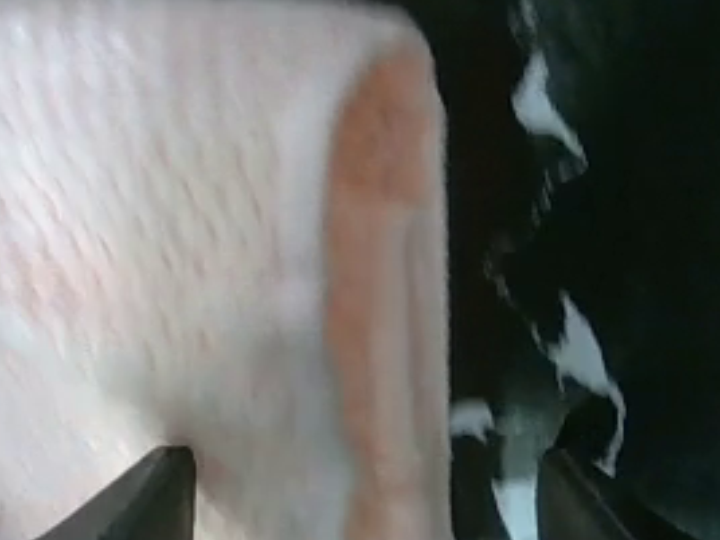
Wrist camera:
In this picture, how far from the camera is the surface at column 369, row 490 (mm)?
148

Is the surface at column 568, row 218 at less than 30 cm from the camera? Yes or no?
yes

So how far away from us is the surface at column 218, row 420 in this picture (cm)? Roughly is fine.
15

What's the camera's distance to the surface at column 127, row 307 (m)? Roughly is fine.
0.15

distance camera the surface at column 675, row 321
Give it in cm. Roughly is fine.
14

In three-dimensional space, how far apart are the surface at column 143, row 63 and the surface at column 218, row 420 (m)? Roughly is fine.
0.05

